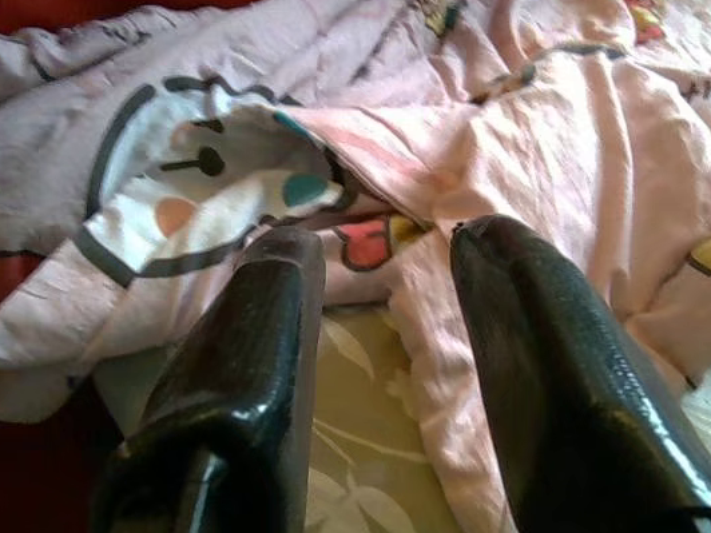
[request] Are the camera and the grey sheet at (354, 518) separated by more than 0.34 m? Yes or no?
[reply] no
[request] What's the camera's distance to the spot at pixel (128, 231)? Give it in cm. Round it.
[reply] About 31 cm from the camera.
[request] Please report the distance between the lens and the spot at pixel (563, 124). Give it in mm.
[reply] About 337 mm from the camera.
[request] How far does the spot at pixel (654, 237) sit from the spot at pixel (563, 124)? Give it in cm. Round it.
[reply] Approximately 9 cm.
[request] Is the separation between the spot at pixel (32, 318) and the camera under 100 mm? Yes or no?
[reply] no
